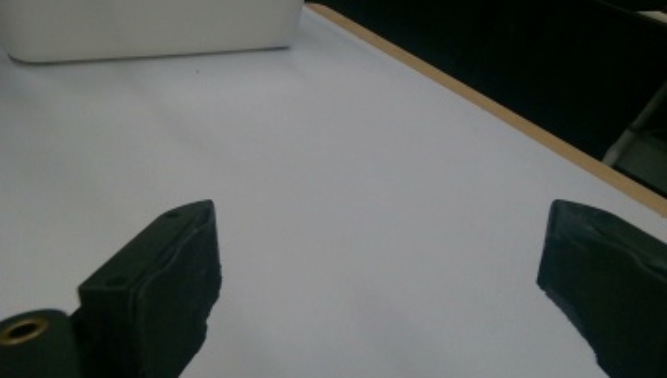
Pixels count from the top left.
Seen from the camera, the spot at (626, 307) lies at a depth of 7.2 centimetres.
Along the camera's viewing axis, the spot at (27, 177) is 22.9 centimetres out.
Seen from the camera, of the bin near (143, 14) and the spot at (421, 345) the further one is the bin near (143, 14).
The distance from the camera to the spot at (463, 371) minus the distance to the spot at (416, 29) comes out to -135.6 centimetres.
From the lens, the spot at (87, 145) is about 26.0 centimetres away.
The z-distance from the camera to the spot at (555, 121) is 162.4 centimetres.
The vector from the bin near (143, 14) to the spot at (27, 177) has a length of 17.7 centimetres.
